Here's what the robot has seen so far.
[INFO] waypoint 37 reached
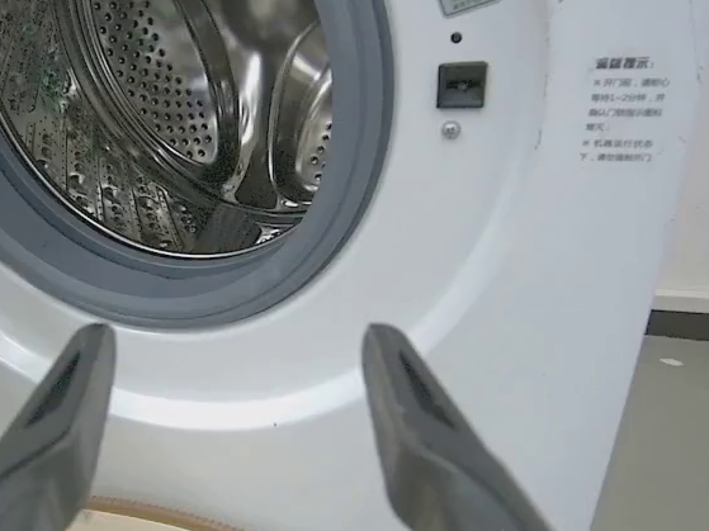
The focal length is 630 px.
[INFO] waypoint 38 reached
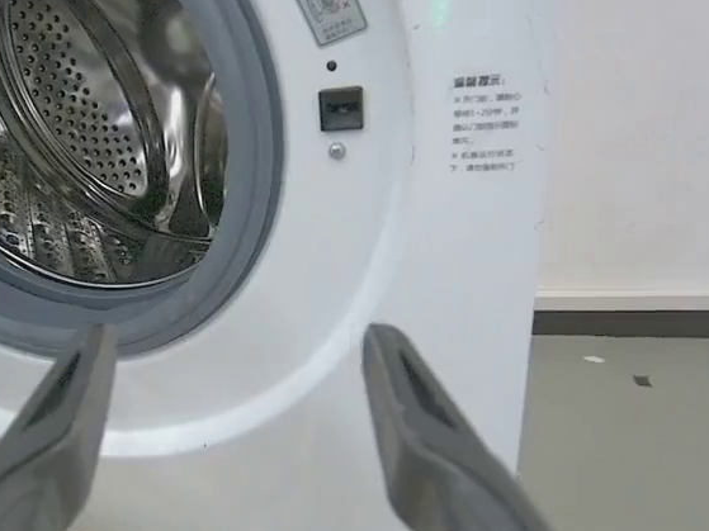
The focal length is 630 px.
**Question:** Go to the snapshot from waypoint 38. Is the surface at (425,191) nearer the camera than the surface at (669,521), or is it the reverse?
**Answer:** surface at (425,191)

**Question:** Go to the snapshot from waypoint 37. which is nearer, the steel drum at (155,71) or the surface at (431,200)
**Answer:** surface at (431,200)

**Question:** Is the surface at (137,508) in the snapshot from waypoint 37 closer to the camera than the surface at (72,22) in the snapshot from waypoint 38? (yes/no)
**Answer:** Yes

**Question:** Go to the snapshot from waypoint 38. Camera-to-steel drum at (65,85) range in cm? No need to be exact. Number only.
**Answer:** 71

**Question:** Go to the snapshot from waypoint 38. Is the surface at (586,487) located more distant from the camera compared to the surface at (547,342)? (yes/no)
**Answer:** No

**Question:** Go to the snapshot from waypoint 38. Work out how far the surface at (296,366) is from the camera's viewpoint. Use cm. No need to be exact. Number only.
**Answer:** 41

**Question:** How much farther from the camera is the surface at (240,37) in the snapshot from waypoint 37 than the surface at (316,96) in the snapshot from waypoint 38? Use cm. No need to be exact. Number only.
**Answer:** 37

